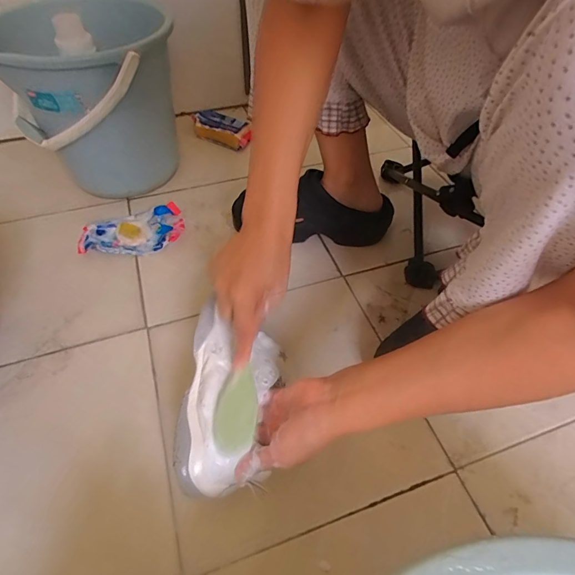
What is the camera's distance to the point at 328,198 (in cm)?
63.9

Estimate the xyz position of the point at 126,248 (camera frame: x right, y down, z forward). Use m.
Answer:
(-0.260, -0.063, 0.625)

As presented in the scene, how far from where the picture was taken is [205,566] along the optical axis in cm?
37.0

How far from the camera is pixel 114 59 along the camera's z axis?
518 millimetres

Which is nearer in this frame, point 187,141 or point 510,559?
point 510,559

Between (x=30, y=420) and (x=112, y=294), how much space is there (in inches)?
7.63

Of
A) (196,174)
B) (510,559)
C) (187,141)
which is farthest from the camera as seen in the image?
(187,141)

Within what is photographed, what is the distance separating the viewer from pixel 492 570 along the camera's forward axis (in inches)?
9.02

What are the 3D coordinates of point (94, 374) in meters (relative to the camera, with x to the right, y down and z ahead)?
(-0.249, 0.112, 0.496)

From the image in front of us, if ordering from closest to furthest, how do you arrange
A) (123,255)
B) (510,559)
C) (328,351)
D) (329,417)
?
(510,559), (329,417), (328,351), (123,255)

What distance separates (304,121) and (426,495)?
0.405 m

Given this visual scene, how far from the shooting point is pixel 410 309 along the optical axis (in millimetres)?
570

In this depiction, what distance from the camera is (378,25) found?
0.431 metres

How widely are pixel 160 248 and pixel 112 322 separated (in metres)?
0.151

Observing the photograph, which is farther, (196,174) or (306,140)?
(196,174)

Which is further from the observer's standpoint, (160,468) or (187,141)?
(187,141)

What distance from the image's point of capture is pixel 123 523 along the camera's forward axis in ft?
1.284

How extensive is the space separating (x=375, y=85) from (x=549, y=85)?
0.345 m

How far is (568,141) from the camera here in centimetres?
18.8

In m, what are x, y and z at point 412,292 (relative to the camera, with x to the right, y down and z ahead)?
(0.192, 0.008, 0.590)

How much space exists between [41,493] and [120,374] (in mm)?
145

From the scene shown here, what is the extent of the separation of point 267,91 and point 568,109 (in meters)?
0.264

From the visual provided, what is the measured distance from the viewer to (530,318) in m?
0.274
